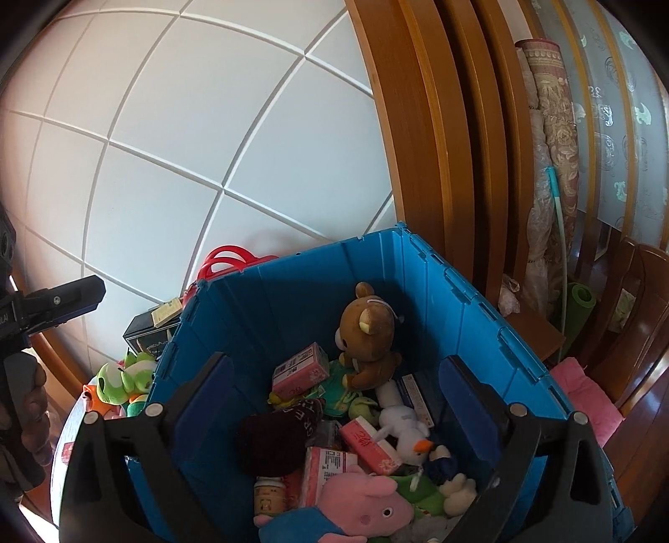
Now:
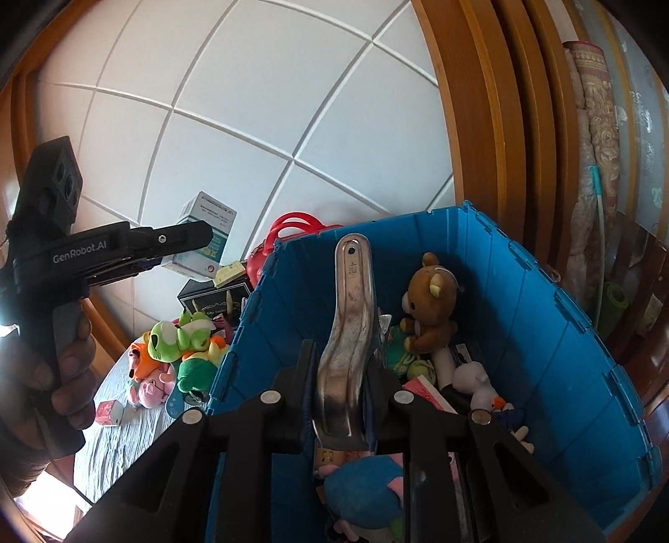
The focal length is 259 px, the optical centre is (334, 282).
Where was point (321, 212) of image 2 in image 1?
[254, 242]
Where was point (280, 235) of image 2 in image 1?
[213, 270]
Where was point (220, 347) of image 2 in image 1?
hidden
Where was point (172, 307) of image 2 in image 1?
[121, 345]
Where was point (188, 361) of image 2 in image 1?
[133, 405]
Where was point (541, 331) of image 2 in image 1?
[485, 372]
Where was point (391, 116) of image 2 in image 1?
[323, 135]
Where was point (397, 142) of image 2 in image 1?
[331, 162]
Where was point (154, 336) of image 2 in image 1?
[100, 380]
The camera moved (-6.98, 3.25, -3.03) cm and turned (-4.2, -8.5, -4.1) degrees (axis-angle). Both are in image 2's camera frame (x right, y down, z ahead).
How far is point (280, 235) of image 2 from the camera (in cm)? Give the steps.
Same point in image 1: (213, 270)
Lens distortion: too large to triangulate
Depth: about 71.3 cm
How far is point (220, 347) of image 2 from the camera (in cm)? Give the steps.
Same point in image 1: hidden, so can't triangulate
Depth: about 59.8 cm
